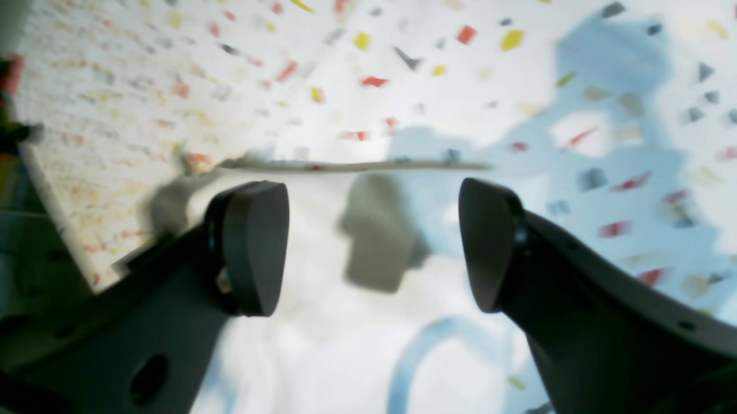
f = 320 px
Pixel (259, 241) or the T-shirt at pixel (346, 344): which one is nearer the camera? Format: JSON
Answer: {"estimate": "pixel (259, 241)"}
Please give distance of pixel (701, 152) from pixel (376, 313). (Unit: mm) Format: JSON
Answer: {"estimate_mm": 184}
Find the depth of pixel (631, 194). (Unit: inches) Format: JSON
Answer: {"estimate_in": 6.0}
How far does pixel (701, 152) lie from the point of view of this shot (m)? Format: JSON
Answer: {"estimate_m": 0.143}
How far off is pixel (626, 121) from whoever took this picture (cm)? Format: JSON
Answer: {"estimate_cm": 15.6}
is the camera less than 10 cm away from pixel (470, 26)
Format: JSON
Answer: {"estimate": false}
